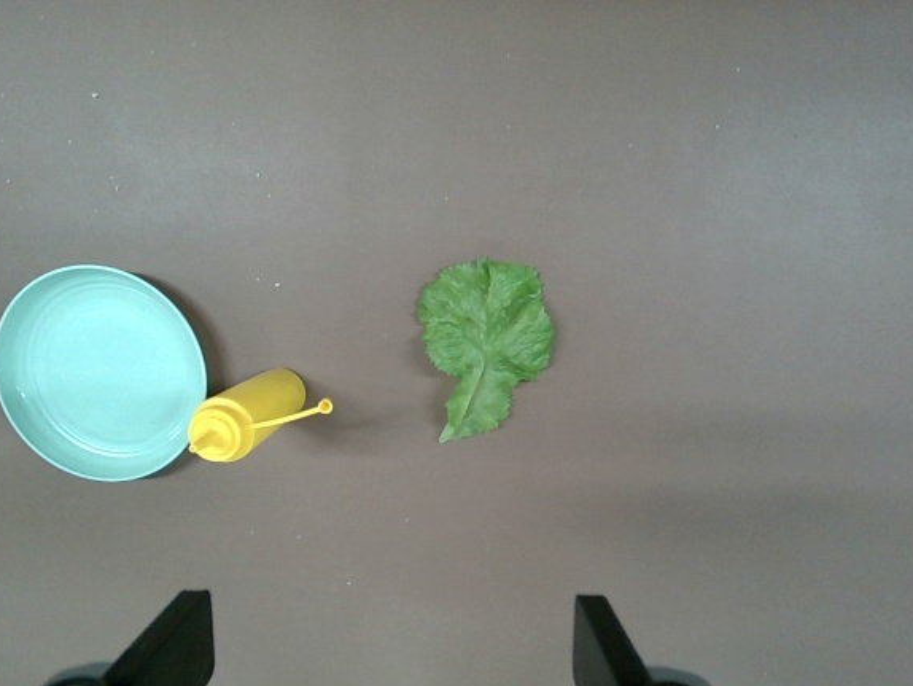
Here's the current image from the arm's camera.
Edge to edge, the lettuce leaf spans 0.11 meters.
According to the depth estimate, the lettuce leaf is 0.54 meters from the camera.
